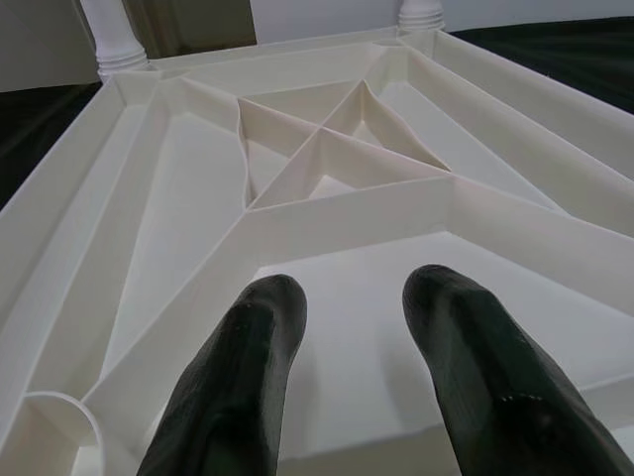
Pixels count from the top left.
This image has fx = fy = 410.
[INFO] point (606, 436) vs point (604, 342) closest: point (606, 436)
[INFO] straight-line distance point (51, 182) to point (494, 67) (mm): 330
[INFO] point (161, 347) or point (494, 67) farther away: point (494, 67)
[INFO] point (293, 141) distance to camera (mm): 268
